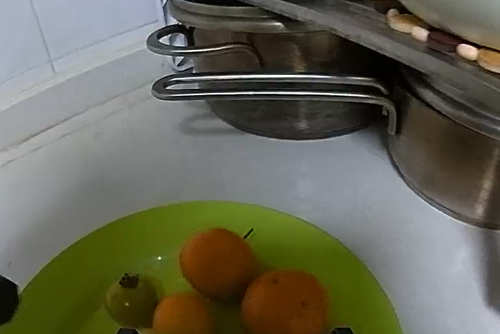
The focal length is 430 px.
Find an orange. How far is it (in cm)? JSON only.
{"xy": [283, 310], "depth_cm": 18.9}
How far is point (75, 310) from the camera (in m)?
0.23
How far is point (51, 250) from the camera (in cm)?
28.4
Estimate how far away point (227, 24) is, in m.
0.27
